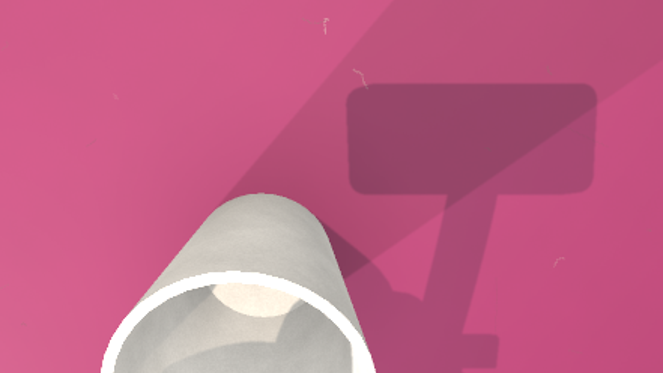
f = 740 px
Measured from the camera, the cup at (244, 336) is 26.0 centimetres away.
The camera sees the point at (534, 152) at a depth of 25.6 centimetres.
The range from the camera to the point at (30, 65) is 24.4 centimetres.
The z-distance from the camera to the point at (203, 8) is 23.8 centimetres.
Measured from the camera, the point at (650, 32) is 24.3 centimetres away.
